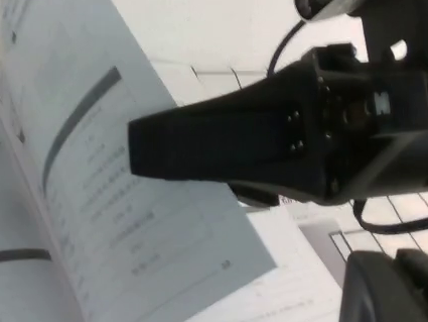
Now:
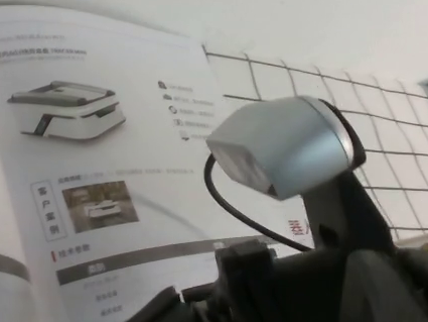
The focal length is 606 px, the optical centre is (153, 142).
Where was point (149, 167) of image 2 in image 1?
hidden
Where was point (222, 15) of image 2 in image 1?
[203, 38]
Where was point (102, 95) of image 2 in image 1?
hidden
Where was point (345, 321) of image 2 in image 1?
on the gripper
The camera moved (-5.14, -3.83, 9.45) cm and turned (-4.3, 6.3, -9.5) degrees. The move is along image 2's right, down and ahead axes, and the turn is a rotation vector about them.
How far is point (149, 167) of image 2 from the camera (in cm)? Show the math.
Same point in image 1: hidden, so can't triangulate
Depth ≈ 41.1 cm
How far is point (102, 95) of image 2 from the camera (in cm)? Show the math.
Same point in image 1: hidden, so can't triangulate
Depth ≈ 42.8 cm
